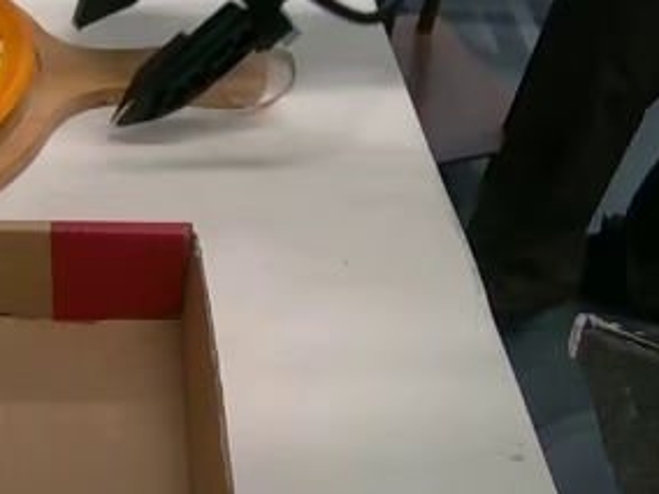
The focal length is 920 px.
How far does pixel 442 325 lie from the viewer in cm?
35.3

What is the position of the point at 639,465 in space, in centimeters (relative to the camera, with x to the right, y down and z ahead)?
(3.0, 2.2, 9.5)

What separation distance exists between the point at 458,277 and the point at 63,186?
165mm

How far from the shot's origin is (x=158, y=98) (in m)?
0.387

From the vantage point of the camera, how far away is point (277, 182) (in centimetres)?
39.2

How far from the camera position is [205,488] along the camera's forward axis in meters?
0.264

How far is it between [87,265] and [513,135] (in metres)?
0.805

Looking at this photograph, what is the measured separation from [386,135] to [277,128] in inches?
1.97

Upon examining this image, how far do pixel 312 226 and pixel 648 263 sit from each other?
0.896m

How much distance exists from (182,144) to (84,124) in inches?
1.80

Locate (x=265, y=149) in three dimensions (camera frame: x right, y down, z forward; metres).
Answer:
(-0.029, -0.043, 0.405)

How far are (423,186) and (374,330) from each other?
0.086 meters

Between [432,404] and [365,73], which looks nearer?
[432,404]

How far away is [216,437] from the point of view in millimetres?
257

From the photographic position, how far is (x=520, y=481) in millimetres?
312

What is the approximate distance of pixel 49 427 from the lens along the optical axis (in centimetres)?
28.5

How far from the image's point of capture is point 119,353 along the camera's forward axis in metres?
0.311

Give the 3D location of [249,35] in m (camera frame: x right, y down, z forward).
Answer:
(-0.034, -0.088, 0.382)

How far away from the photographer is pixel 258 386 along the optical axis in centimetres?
31.7
